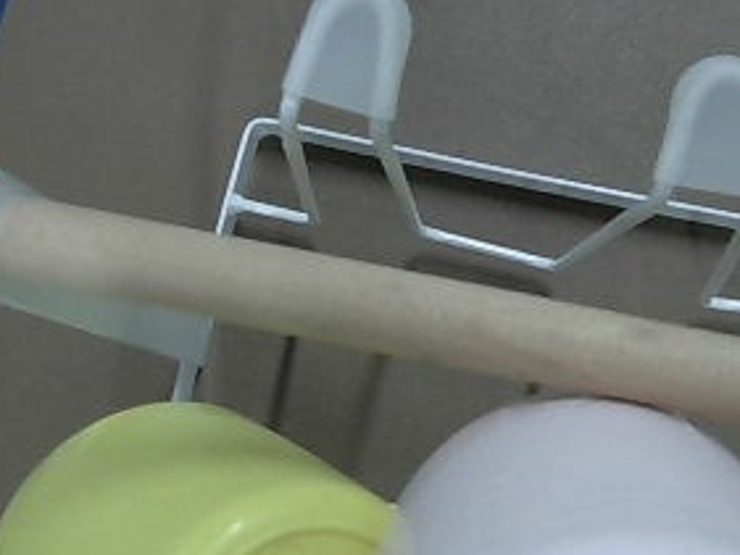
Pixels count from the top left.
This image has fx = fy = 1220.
1. Given the point at 612,337 and the point at 298,77, return the one farther from the camera.
Options: the point at 298,77 | the point at 612,337
the point at 298,77
2. Given the point at 172,280 and the point at 301,403, return the one farther from the camera.
Options: the point at 301,403 | the point at 172,280
the point at 301,403
3. What is the distance between the camera and the point at 359,519?
Options: 20.3cm | 9.5cm
20.3cm
4. how far between the point at 53,272 and the point at 172,280
[centimeters]
1.8cm
5. What's the distance from my viewpoint to the point at 678,151?
Options: 14.4cm | 20.8cm
20.8cm
6. What depth would a depth sensor at the camera report for the point at 53,272?
Options: 19.5cm | 31.7cm | 7.4cm | 12.0cm
19.5cm
7. Determine the distance from the point at 298,77 to the point at 301,403.
Options: 9.5cm | 16.3cm
16.3cm
